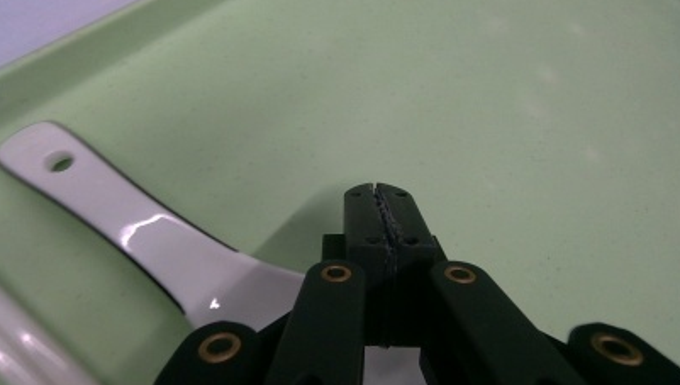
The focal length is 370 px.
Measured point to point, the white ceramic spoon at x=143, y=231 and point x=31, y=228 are 3 cm apart.
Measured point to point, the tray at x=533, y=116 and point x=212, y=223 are 14 cm apart.
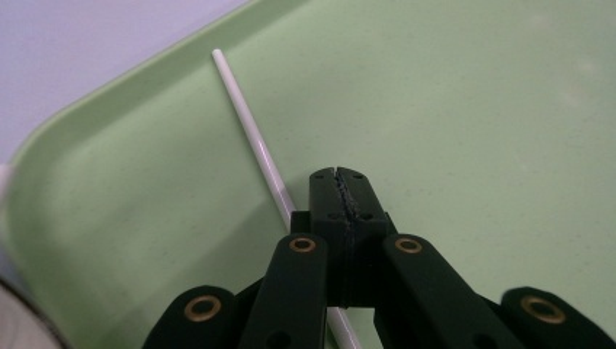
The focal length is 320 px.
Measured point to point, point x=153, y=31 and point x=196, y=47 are 3 cm apart.
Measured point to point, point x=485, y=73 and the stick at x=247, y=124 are 12 cm apart.
